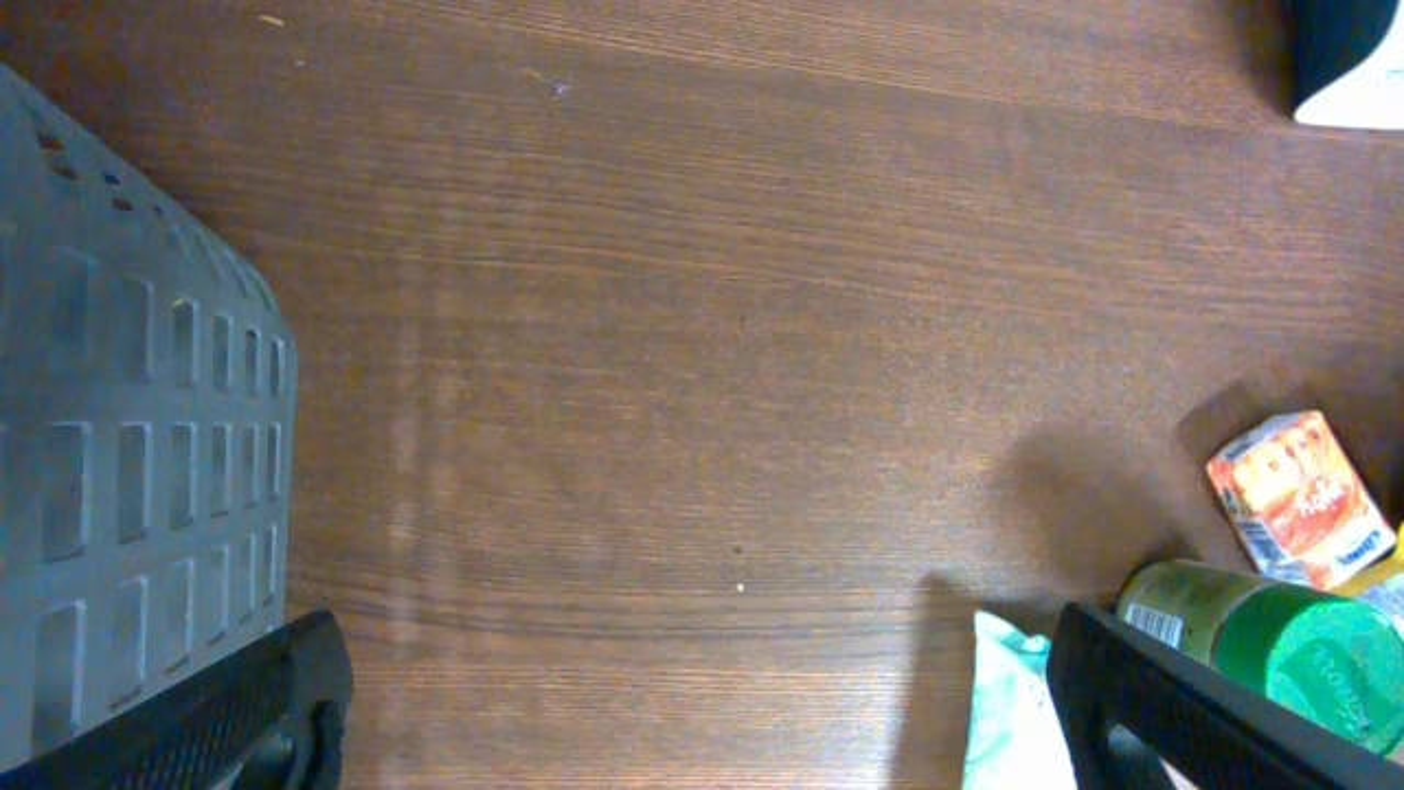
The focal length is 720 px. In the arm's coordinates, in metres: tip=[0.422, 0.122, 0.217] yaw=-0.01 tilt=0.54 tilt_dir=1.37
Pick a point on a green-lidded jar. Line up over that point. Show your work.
Green-lidded jar: at (1304, 644)
Going straight down, the gripper lands at: (642, 508)
Error right in the image ≈ 0.249 m
Error up in the image ≈ -0.045 m
Image right, in the arm's axes = (cos(yaw), sin(yaw)) = (cos(-0.01), sin(-0.01)) = (1.000, -0.010)
Image up, in the arm's axes = (-sin(yaw), cos(yaw)) = (0.010, 1.000)
Move = error right × image right + error up × image up = 0.249 × (1.000, -0.010) + (-0.045) × (0.010, 1.000) = (0.249, -0.047) m
New position = tip + move = (0.422, 0.122) + (0.249, -0.047) = (0.671, 0.075) m
Length of the move = √(0.249² + (-0.047)²) = 0.253 m
Lined up to begin with (within 0.02 m)? 0.253 ≥ 0.02, so no
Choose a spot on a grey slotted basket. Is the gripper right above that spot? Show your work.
Grey slotted basket: at (148, 352)
Going straight down, the gripper lands at: (642, 508)
Error right in the image ≈ -0.132 m
Error up in the image ≈ 0.050 m
Image right, in the arm's axes = (cos(yaw), sin(yaw)) = (cos(-0.01), sin(-0.01)) = (1.000, -0.010)
Image up, in the arm's axes = (-sin(yaw), cos(yaw)) = (0.010, 1.000)
Move = error right × image right + error up × image up = -0.132 × (1.000, -0.010) + 0.050 × (0.010, 1.000) = (-0.132, 0.051) m
New position = tip + move = (0.422, 0.122) + (-0.132, 0.051) = (0.290, 0.173) m
Length of the move = √((-0.132)² + 0.051²) = 0.142 m
Lined up (within 0.02 m)? 0.142 ≥ 0.02, so no
